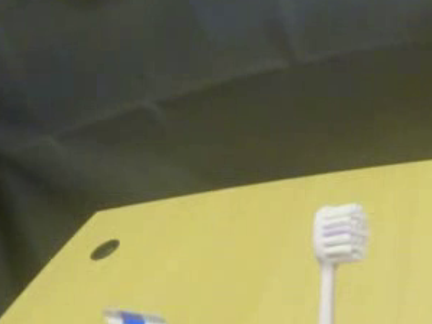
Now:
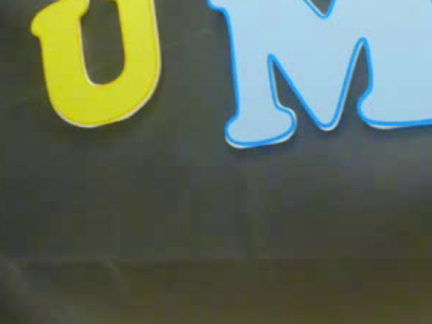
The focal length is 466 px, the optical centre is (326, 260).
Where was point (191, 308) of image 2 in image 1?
[242, 134]
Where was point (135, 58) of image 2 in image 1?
out of view
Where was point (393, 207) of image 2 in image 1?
[431, 2]
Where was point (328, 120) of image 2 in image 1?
out of view
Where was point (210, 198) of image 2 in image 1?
[243, 22]
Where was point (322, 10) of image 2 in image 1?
out of view
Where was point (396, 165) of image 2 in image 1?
out of view
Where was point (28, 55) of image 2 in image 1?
out of view
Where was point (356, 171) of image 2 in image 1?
out of view
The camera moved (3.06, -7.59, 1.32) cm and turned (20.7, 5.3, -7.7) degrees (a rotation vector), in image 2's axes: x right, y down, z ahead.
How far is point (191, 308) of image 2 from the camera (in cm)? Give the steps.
Same point in image 1: (242, 134)
Lens distortion: too large to triangulate
Depth by eye ≈ 76.0 cm
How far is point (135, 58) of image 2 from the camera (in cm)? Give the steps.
Same point in image 1: out of view, so can't triangulate
Depth by eye ≈ 66.0 cm
